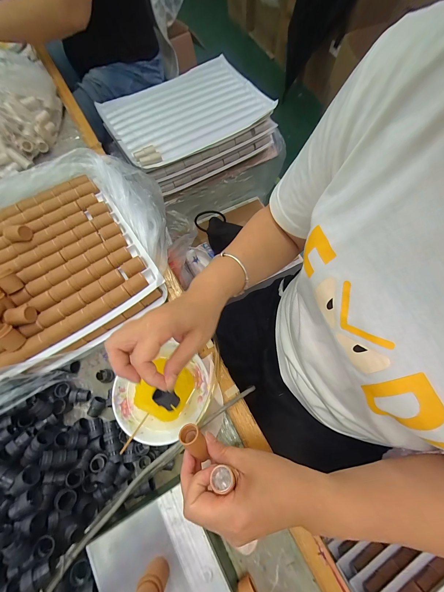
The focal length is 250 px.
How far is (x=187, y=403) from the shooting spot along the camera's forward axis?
1.172 ft

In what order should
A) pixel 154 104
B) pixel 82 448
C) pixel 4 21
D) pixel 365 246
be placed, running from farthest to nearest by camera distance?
pixel 154 104
pixel 4 21
pixel 82 448
pixel 365 246

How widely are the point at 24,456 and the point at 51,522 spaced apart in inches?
3.15

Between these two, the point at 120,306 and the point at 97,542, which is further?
the point at 120,306

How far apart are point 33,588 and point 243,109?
1007 millimetres

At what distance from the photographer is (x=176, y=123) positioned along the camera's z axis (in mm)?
719

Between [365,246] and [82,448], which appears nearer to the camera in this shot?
[365,246]

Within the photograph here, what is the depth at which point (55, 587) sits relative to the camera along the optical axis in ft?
0.85

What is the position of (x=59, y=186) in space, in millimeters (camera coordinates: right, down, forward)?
(-312, -210, 479)

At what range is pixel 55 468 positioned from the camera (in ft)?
1.00

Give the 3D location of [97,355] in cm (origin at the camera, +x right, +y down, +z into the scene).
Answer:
(-20.0, 9.6, 40.2)

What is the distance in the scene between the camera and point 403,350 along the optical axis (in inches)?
7.69

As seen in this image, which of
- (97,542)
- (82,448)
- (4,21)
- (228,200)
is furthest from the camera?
(228,200)

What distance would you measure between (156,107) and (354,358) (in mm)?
857

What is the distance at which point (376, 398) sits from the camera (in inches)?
8.54

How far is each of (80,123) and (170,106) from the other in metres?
0.29

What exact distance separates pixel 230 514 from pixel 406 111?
330 millimetres

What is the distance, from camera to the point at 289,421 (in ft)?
1.39

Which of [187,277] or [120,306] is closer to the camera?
[120,306]

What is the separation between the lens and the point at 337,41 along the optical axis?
1.39 meters

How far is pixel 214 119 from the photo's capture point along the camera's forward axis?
2.365 ft

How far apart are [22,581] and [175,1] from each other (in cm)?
181.5

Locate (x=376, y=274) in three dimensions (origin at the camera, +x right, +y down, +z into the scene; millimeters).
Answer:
(126, -17, 204)
